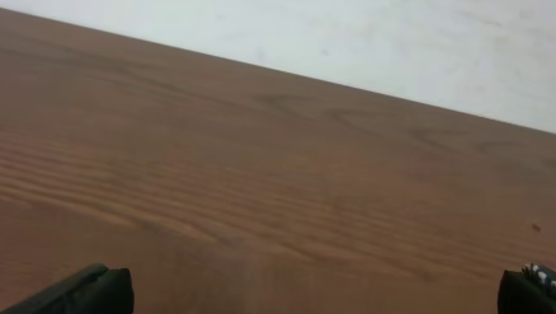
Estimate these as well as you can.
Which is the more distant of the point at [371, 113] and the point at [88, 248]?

Of the point at [371, 113] and the point at [88, 248], the one farther from the camera is the point at [371, 113].

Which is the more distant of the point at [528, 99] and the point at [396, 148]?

Of the point at [528, 99] and the point at [396, 148], the one farther from the camera is the point at [528, 99].

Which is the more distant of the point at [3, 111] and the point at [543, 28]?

Of the point at [3, 111] and the point at [543, 28], the one farther from the camera is the point at [543, 28].

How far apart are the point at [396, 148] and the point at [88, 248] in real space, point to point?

Measured in 3D, the distance from the point at [396, 148] to the point at [88, 248] is 339 mm.

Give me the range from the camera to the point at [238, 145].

From where the picture was taken, the point at [238, 145] is about 431 mm away.

